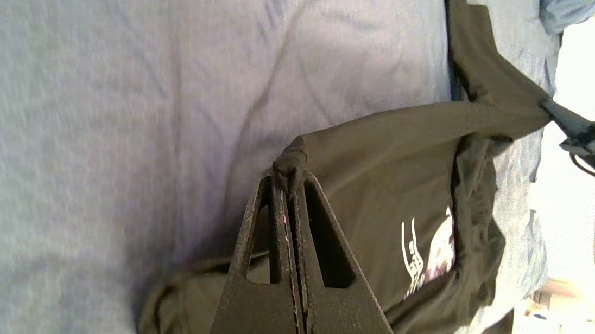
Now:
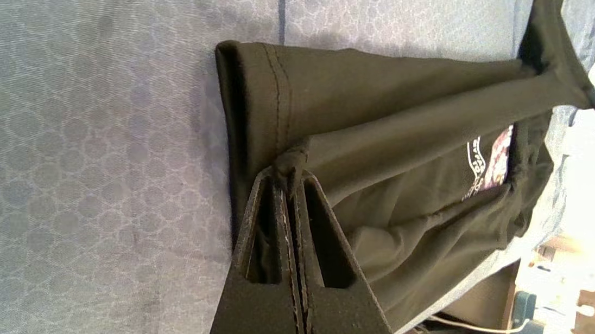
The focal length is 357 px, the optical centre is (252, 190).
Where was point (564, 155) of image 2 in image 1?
[532, 210]
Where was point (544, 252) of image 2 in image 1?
[539, 298]
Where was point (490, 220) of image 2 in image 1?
[442, 306]
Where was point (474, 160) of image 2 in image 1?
[411, 262]
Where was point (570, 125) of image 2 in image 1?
[532, 181]
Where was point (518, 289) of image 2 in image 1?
out of view
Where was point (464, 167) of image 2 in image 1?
[400, 273]
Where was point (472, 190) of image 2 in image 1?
[415, 286]
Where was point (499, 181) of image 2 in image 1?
[446, 268]
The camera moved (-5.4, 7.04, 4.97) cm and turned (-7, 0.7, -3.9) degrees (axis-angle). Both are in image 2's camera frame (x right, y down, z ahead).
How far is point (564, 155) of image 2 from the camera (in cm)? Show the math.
Match in image 1: (532, 210)
Lens distortion: small
Corrected for the turn = (532, 210) rotated by (7, -0.7, 3.9) degrees = (524, 185)
Shift in x = 524 - 564 = -40 px
Pixels from centre = 524 - 252 = 272 px
Depth = (focal length * move right - pixels from centre * move ahead) / shift = (357 * (-5.4) - 272 * 4.97) / (-40) = (-1927.8 - 1351.84) / (-40) = -3279.64 / (-40) = 82.0 cm
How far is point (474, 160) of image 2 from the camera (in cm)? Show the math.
Match in image 1: (411, 262)
Lens distortion: small
Corrected for the turn = (411, 262) rotated by (7, -0.7, 3.9) degrees = (399, 227)
Shift in x = 399 - 474 = -75 px
Pixels from centre = 399 - 252 = 147 px
Depth = (focal length * move right - pixels from centre * move ahead) / shift = (357 * (-5.4) - 147 * 4.97) / (-75) = (-1927.8 - 730.59) / (-75) = -2658.39 / (-75) = 35.4 cm
